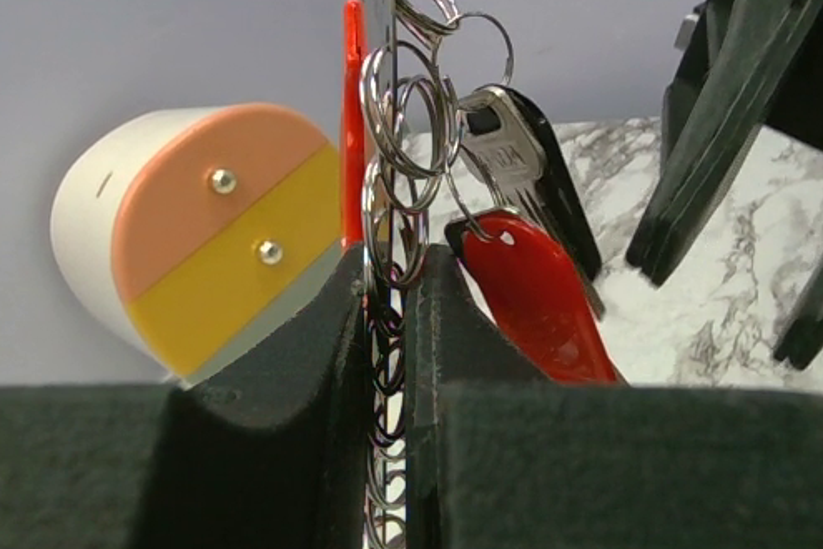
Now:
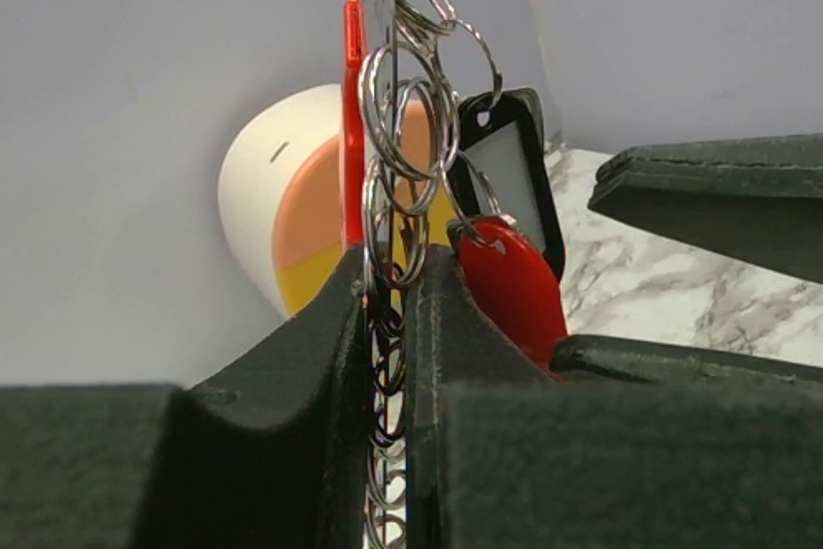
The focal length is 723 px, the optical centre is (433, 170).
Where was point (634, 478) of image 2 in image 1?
on the gripper
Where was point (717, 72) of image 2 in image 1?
[531, 29]
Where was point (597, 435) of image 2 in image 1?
on the gripper
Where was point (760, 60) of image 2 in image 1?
[565, 10]
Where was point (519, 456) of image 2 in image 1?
on the gripper
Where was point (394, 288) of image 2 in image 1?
on the gripper
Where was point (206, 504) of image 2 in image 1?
on the gripper
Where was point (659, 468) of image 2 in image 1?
on the gripper
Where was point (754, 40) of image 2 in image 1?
out of view
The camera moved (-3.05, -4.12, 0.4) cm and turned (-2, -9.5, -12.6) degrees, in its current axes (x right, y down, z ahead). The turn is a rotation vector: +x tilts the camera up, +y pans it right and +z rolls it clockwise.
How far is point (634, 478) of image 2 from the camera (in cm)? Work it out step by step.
In image 1: it moves with the camera, so can't triangulate
Depth: about 3.1 cm
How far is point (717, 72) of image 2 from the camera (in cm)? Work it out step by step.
In image 1: (531, 29)
Lens distortion: small
With the camera's turn undone = (531, 29) rotated by (2, 9.5, 12.6) degrees = (691, 36)
Parallax in y = 36 - 72 = -36 px
Pixels from centre = 36 - 170 = -134 px
Depth = (focal length * move down - pixels from centre * move ahead) / parallax = (723 * (-4.12) - (-134) * 0.4) / (-36) = (-2978.76 - (-53.6)) / (-36) = -2925.16 / (-36) = 81.3 cm
